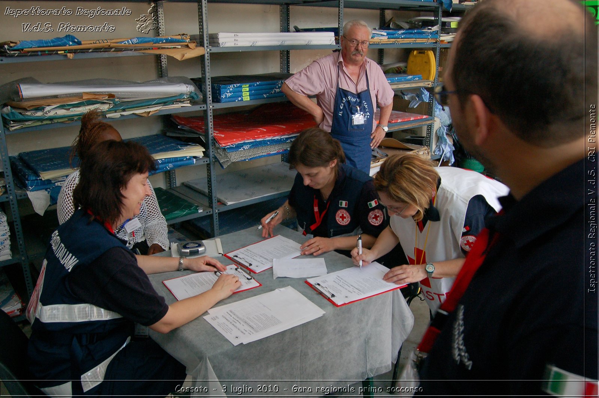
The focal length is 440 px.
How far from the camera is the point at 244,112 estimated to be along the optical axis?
12.2 ft

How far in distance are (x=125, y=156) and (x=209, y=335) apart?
663mm

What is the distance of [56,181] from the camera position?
2492 millimetres

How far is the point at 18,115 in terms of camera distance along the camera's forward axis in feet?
7.48

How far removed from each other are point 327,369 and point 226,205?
69.4 inches

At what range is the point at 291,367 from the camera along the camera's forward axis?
1.51 meters

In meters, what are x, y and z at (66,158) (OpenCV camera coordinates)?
(-1.43, -0.25, 2.70)

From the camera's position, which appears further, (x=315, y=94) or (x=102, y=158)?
(x=315, y=94)

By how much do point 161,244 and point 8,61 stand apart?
1.21m

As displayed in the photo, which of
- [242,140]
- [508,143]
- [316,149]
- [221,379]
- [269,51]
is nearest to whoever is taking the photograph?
[508,143]

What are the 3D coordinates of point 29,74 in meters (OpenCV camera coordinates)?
(-1.71, -0.79, 2.80)

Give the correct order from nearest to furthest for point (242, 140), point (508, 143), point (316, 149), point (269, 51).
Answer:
point (508, 143), point (316, 149), point (242, 140), point (269, 51)

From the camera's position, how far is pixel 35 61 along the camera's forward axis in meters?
2.75

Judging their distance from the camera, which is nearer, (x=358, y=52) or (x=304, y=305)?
(x=304, y=305)

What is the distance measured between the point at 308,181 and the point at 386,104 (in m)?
1.64

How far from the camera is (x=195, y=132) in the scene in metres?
3.11

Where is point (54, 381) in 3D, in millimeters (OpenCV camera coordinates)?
(-781, 583, 1408)

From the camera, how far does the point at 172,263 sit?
188 cm

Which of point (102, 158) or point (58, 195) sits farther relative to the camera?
point (58, 195)

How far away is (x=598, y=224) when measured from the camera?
0.54m

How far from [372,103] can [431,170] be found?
1.66 m

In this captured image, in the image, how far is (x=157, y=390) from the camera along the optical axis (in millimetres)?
1561

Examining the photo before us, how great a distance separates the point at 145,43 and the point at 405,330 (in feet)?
7.00
